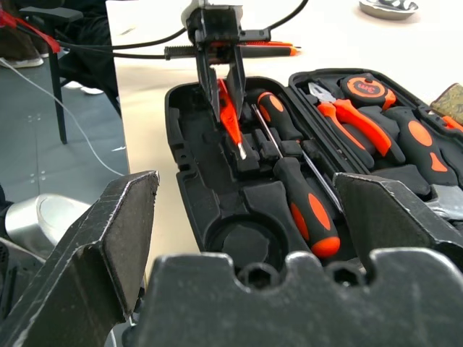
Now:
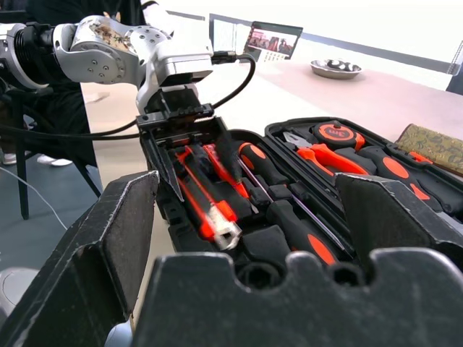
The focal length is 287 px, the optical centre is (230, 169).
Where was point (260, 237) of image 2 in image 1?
[261, 191]
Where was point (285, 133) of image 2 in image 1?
[310, 84]
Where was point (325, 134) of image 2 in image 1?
[353, 88]
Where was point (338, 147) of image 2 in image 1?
[364, 104]
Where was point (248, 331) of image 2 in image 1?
on the gripper
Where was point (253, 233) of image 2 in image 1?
[256, 187]
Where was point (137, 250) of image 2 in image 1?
on the gripper
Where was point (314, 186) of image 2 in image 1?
[326, 146]
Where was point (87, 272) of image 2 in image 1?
on the gripper
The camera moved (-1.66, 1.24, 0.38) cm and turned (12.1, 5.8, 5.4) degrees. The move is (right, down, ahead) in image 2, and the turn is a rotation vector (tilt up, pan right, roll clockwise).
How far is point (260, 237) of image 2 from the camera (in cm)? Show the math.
Match in image 1: (261, 191)
Lens distortion: small
With the camera's turn undone = (261, 191) rotated by (-12.1, -5.8, -5.4) degrees = (237, 252)
Shift in x = 237 - 260 = -23 px
Pixels from centre = 237 - 230 = 7 px
Depth = (focal length * move right - pixels from centre * move ahead) / shift = (287 * (-1.66) - 7 * 0.38) / (-23) = (-476.42 - 2.66) / (-23) = -479.08 / (-23) = 20.8 cm
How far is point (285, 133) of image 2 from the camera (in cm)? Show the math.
Match in image 1: (310, 84)
Lens distortion: small
With the camera's turn undone = (310, 84) rotated by (-12.1, -5.8, -5.4) degrees = (272, 143)
Shift in x = 272 - 285 = -13 px
Pixels from centre = 272 - 230 = 42 px
Depth = (focal length * move right - pixels from centre * move ahead) / shift = (287 * (-1.66) - 42 * 0.38) / (-13) = (-476.42 - 15.96) / (-13) = -492.38 / (-13) = 37.9 cm
